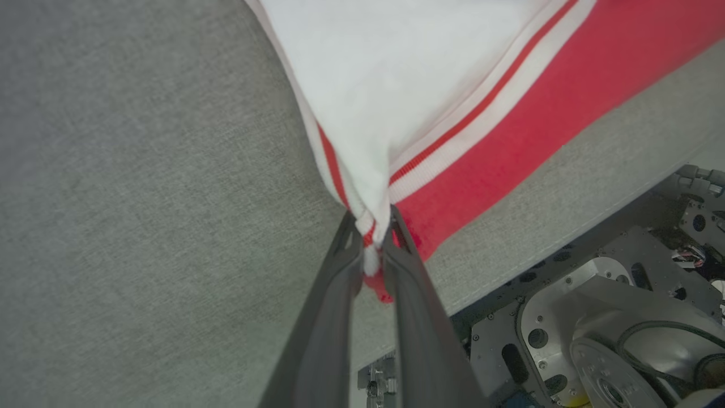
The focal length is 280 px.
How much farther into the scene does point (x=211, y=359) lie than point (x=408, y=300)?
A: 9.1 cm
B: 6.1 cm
B
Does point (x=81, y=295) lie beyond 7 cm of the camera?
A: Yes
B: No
A
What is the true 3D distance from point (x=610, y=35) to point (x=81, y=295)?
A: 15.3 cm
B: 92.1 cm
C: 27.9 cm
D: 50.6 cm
C
